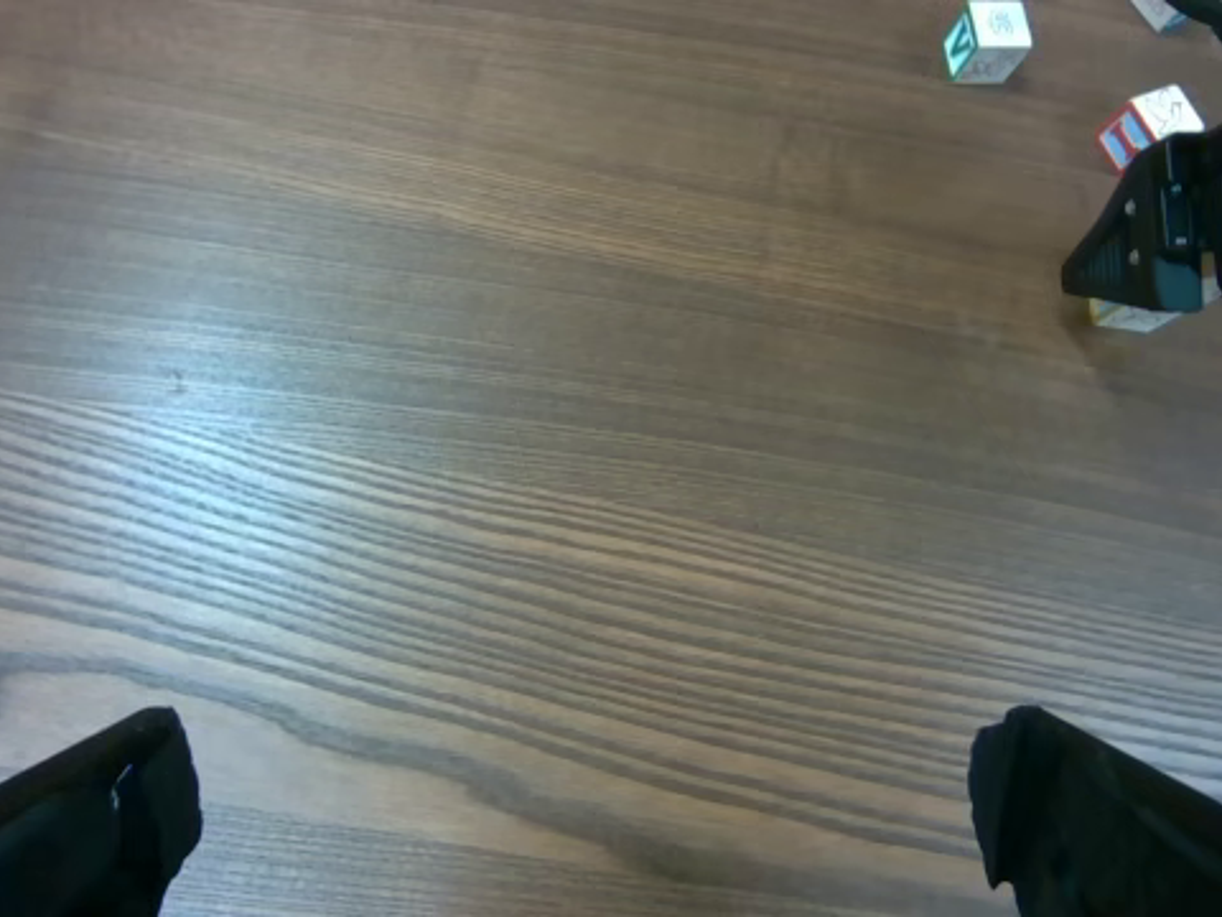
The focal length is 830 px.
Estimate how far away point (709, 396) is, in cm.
39.3
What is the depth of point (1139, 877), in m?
0.073
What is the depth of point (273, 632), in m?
0.348
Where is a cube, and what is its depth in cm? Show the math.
Position in the image: (989, 39)
Endpoints: (945, 42), (1029, 42)
Apparent size = 1029 - 945 = 84 px
Real size ~ 4.2 cm
Distance from the camera = focal length * real size / apparent size = 830 * 4.2 / 84 = 41.5 cm
